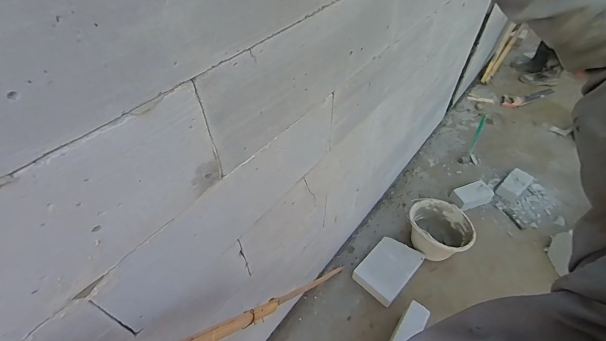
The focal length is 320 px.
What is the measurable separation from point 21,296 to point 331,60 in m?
0.621

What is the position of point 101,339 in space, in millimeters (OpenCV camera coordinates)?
(-326, 273, 509)

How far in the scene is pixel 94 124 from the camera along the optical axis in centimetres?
34.1

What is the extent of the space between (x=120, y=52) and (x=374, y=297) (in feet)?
4.648

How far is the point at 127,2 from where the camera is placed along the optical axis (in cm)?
31.1

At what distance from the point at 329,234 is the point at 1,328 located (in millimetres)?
1021

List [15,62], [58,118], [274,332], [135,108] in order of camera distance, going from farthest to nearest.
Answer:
[274,332] > [135,108] > [58,118] > [15,62]

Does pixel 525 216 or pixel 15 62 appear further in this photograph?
pixel 525 216

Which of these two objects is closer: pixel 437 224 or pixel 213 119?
pixel 213 119

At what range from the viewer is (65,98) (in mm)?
307

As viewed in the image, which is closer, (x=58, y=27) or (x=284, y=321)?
(x=58, y=27)

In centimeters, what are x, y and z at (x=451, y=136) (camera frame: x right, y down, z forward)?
(104.2, -24.2, 221.4)

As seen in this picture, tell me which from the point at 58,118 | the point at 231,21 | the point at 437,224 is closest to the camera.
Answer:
the point at 58,118

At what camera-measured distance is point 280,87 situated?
1.891 ft

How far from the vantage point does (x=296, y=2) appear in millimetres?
505

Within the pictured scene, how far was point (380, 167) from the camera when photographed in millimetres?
1460

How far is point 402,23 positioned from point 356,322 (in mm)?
1185

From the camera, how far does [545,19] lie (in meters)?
0.241

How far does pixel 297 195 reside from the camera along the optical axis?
861mm

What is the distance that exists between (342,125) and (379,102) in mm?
236

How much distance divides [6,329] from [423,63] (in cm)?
133.9

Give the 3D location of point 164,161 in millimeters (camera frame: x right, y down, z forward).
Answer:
(-192, -13, 436)

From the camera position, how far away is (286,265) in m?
1.063
